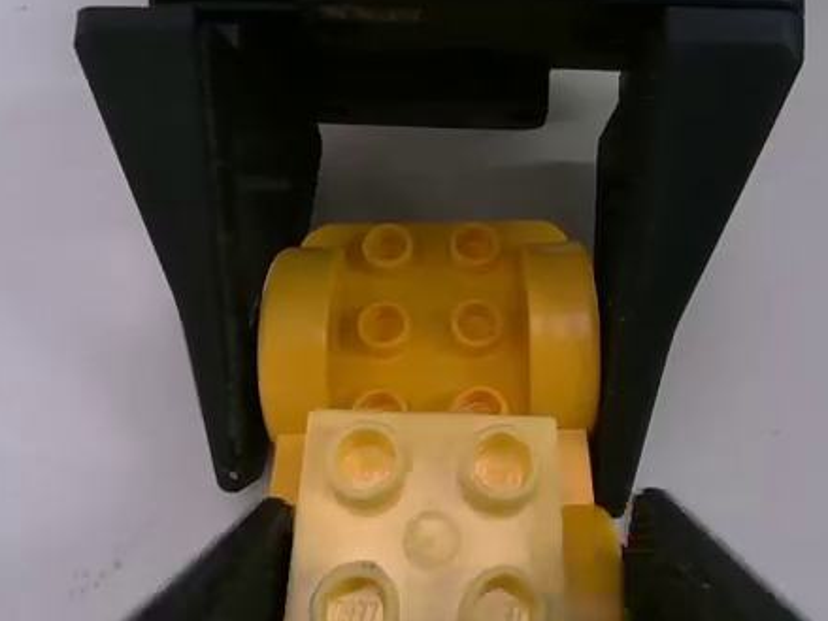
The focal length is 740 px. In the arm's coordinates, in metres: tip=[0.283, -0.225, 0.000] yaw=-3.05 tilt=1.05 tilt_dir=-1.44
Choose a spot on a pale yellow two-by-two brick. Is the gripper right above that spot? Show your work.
Pale yellow two-by-two brick: at (434, 540)
Going straight down, the gripper lands at: (463, 534)
Gap right in the image ≈ -0.002 m
Gap up in the image ≈ -0.002 m
Image right, in the arm's axes = (cos(yaw), sin(yaw)) = (cos(-3.05), sin(-3.05)) = (-0.996, -0.091)
Image up, in the arm's axes = (-sin(yaw), cos(yaw)) = (0.091, -0.996)
Move = gap right × image right + gap up × image up = -0.002 × (-0.996, -0.091) + (-0.002) × (0.091, -0.996) = (0.002, 0.002) m
Goal = tip + move = (0.283, -0.225) + (0.002, 0.002) = (0.285, -0.223) m
Length of the move = √(0.002² + 0.002²) = 0.003 m
Lined up (within 0.02 m)? 0.003 < 0.02, so yes
